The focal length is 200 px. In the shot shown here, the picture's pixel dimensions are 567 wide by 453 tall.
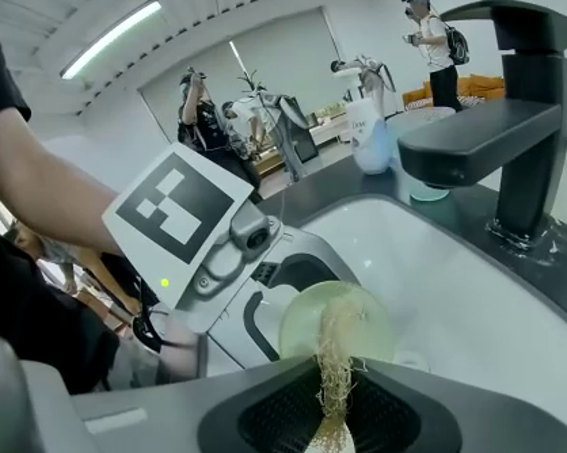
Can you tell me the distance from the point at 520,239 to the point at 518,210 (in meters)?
0.03

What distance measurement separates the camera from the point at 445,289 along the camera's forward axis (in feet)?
0.48

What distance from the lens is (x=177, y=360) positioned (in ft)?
0.77

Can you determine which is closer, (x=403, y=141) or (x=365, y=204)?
(x=403, y=141)

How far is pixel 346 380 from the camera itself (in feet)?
0.24

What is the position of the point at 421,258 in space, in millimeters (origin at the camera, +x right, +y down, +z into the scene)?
(151, 33, 191)

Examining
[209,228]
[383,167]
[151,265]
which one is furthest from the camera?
[383,167]

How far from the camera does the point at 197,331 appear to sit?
128 mm

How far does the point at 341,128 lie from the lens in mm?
3738

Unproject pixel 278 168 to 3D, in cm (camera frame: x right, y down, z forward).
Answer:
(-10.4, -106.5, 385.5)

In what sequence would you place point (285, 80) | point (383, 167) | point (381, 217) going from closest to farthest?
point (381, 217) → point (383, 167) → point (285, 80)

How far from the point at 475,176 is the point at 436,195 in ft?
0.65

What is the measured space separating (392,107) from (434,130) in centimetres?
457.8

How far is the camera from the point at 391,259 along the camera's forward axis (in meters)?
0.22

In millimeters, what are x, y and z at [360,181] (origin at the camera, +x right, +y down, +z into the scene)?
(136, -86, 356)

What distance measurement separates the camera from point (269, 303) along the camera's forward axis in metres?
0.26

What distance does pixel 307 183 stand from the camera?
0.46m

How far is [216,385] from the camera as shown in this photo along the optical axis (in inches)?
2.44

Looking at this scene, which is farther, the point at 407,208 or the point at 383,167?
the point at 383,167

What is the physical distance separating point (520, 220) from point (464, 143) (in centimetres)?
13.5

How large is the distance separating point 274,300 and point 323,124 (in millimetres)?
4273

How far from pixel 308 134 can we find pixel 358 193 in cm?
350.3

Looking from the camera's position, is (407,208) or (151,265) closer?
(151,265)
